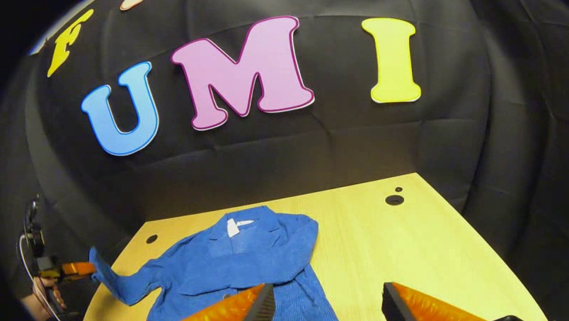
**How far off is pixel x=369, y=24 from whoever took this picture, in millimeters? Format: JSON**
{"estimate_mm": 474}

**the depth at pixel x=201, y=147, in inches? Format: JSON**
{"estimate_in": 25.9}

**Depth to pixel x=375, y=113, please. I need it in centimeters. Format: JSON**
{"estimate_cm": 59.6}

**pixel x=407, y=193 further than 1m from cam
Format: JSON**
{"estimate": false}

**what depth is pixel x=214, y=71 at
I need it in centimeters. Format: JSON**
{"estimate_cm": 54.8}

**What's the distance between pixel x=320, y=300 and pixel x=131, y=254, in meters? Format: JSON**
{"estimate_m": 0.668}

